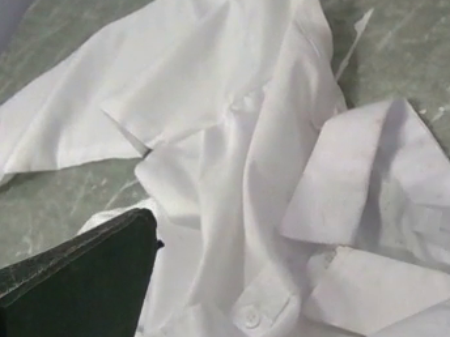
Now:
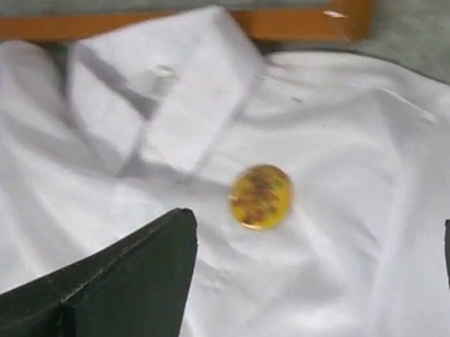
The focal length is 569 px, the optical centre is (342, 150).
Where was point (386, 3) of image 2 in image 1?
out of view
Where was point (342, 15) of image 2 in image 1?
out of view
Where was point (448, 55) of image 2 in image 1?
out of view
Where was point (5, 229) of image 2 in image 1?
[204, 45]
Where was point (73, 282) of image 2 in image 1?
on the gripper
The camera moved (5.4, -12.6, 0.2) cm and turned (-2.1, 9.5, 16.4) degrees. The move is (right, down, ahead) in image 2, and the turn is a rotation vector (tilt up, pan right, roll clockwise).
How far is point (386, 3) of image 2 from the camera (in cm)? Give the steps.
In image 1: out of view, so can't triangulate
Depth ≈ 37.2 cm
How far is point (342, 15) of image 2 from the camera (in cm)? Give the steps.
In image 1: out of view, so can't triangulate
Depth ≈ 34.7 cm
